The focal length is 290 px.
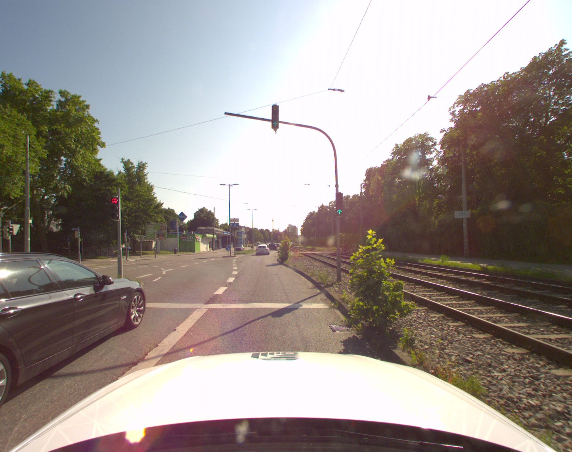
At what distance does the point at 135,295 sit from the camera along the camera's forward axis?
204 inches

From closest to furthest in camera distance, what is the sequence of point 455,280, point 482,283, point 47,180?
1. point 482,283
2. point 455,280
3. point 47,180

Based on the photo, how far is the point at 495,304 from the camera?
6735 mm

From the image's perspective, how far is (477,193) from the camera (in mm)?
23613

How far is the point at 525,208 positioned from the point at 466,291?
476 inches

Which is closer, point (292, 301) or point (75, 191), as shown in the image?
point (292, 301)

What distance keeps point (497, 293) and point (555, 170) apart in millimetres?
15089

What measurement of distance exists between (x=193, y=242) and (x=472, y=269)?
176 ft

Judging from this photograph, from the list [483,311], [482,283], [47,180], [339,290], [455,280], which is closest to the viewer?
[483,311]

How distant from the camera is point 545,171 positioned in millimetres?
18170

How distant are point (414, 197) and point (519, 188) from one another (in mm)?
17358

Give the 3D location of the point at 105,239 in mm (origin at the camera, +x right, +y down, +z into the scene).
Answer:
(-27970, 2019, 43026)

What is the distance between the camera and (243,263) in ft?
75.9

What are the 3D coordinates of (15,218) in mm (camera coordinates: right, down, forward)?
(-49583, -1406, 50247)

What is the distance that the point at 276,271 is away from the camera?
51.8 ft

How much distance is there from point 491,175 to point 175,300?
21.0 m

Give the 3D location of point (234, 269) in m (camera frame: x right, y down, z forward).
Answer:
(-3.10, 2.59, 16.91)

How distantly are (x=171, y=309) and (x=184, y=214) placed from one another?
52.8 m

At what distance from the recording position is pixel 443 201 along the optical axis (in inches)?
1451

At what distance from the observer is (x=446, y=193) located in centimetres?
3368

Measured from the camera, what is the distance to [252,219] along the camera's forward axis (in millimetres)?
60718

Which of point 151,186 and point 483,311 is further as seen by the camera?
point 151,186

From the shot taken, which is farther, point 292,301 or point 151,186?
point 151,186
